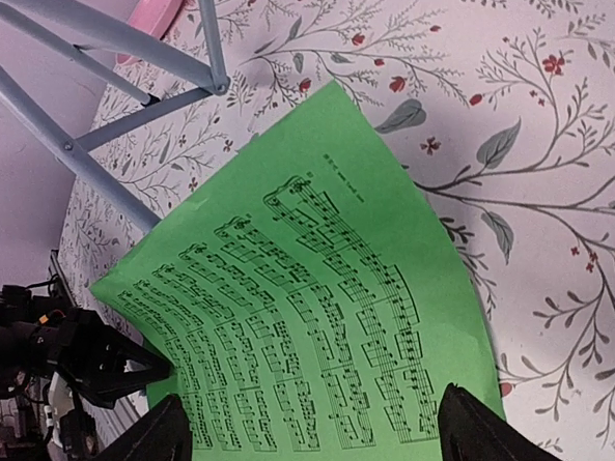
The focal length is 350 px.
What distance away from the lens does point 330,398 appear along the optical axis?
198 millimetres

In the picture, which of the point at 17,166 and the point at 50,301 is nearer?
the point at 50,301

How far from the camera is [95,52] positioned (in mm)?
611

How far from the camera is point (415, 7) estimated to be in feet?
0.664

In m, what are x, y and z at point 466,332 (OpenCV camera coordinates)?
(0.078, 0.050, 0.158)

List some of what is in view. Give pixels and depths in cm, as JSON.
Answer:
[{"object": "tripod legs", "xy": [102, 32], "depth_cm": 18.3}, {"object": "page", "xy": [309, 317], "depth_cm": 21.5}]

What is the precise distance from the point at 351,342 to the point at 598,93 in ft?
0.640

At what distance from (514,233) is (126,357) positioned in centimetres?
34.0

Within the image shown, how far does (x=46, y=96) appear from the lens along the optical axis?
0.569 meters

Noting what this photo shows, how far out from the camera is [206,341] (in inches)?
10.61

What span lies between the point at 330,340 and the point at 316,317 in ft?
0.054

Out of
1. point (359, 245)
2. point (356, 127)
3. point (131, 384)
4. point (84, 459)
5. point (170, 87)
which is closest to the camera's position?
point (356, 127)

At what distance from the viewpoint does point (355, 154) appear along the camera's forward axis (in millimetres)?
142

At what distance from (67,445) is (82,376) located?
6.7cm

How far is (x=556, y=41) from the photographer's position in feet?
0.469

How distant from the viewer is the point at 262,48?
0.961 feet

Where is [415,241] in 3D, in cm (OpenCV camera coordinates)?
(5.2, 0.6, 16.7)

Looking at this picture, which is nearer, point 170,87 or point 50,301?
point 170,87
